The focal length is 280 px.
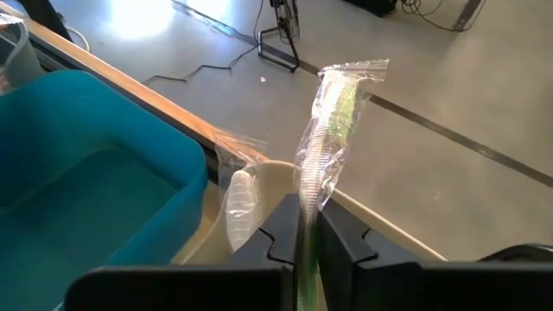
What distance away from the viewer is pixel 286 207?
0.090 meters

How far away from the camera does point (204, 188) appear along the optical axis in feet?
0.494

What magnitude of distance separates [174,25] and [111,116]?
76.83 inches

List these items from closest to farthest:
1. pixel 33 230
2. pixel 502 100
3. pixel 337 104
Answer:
pixel 337 104 < pixel 33 230 < pixel 502 100

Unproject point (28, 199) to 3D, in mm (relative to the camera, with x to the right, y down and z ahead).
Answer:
(-172, 30, 188)

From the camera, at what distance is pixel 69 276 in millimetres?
163

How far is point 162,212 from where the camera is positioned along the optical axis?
0.406 feet

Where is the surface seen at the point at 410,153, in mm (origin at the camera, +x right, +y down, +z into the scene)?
(648, -8, 1404)

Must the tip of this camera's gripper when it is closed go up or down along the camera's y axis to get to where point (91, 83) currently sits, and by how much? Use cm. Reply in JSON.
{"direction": "up", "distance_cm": 6.4}

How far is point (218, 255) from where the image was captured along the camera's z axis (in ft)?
0.421

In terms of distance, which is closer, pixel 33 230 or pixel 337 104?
pixel 337 104

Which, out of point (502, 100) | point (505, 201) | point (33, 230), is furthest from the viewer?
point (502, 100)

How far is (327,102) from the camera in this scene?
0.354 ft

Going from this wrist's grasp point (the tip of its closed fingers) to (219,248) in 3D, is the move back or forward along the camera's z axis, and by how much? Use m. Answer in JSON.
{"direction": "forward", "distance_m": 0.020}

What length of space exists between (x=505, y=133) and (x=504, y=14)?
5.583 feet

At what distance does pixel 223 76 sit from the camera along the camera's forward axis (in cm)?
158.6

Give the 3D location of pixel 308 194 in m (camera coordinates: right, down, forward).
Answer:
(0.009, 0.013, 0.093)

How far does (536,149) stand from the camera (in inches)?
60.09

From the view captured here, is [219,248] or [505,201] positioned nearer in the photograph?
[219,248]

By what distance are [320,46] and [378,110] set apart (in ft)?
2.111

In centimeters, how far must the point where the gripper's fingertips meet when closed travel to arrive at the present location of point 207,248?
5.4

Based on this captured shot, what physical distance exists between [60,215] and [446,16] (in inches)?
117.09

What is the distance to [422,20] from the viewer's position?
90.87 inches

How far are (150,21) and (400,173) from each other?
1.815 meters

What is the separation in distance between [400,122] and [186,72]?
1224 mm

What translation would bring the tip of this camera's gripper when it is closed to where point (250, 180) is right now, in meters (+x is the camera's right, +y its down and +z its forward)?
(-0.024, -0.008, 0.005)

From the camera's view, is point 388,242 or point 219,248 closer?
point 388,242
